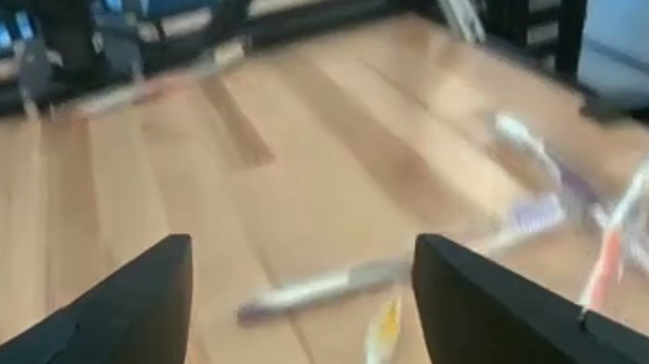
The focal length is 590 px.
[request] The spot at pixel (180,19) vs the spot at pixel (526,169): is the first one farther from the camera? (Y/N)
[reply] Y
[request] distance from the spot at pixel (180,19) to the spot at pixel (174,98)?
[reply] about 0.232 m
[request] Say the depth of the spot at pixel (555,122).
[reply] about 0.435 m
[request] Checking: how far is the spot at pixel (620,129) from my camera right now?
[reply] about 0.420 m
